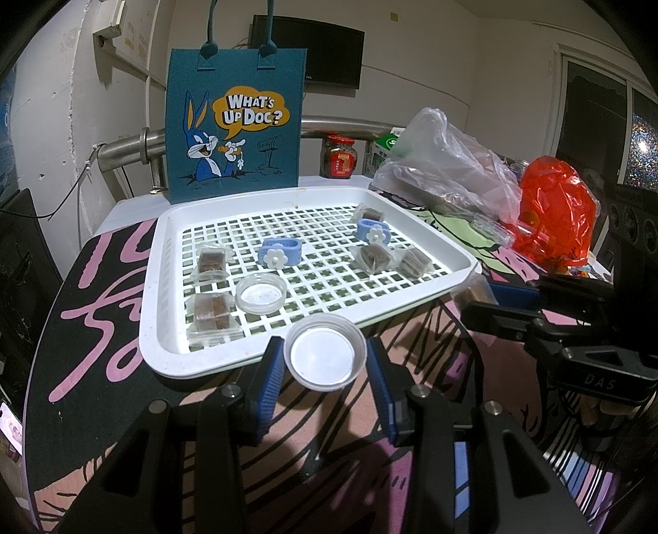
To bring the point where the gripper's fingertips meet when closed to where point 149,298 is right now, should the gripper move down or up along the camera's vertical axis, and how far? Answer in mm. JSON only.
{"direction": "up", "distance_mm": 19}

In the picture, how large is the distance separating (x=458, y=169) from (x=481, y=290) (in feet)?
1.27

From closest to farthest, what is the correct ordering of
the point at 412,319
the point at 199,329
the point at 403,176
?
the point at 199,329 < the point at 412,319 < the point at 403,176

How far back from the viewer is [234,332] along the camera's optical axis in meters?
0.17

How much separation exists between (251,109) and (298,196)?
0.21m

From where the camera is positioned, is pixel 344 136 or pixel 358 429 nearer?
pixel 358 429

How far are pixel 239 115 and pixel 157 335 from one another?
1.358 feet

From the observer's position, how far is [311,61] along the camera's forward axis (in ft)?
3.73

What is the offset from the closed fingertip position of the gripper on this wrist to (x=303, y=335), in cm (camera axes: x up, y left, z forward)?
(0.4, 1.2, 0.2)

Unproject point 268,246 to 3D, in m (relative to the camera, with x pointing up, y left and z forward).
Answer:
(0.029, 0.054, 0.231)

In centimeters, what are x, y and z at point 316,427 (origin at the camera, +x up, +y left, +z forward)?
(-9.1, 0.5, 13.4)

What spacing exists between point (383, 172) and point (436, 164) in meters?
0.11

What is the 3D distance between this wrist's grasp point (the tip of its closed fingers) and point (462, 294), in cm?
8.7

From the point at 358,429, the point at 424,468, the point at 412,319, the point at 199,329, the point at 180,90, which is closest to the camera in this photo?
the point at 424,468

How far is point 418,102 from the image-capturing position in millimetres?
1656

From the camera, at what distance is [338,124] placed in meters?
0.55

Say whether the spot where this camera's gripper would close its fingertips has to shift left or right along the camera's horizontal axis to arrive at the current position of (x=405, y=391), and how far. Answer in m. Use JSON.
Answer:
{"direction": "right", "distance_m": 0.028}

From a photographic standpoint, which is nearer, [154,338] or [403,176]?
[154,338]

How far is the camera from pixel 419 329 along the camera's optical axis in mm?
207

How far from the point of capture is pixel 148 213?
1.152ft

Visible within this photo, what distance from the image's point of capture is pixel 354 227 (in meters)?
0.33

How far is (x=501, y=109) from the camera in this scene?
1555 millimetres

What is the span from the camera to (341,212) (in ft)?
1.20

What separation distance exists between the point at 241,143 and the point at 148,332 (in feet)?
1.30

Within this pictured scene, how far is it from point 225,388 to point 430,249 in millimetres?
281

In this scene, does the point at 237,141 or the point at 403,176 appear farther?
the point at 403,176

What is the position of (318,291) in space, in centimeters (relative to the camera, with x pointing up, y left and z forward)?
(-1.2, 0.7, 21.6)
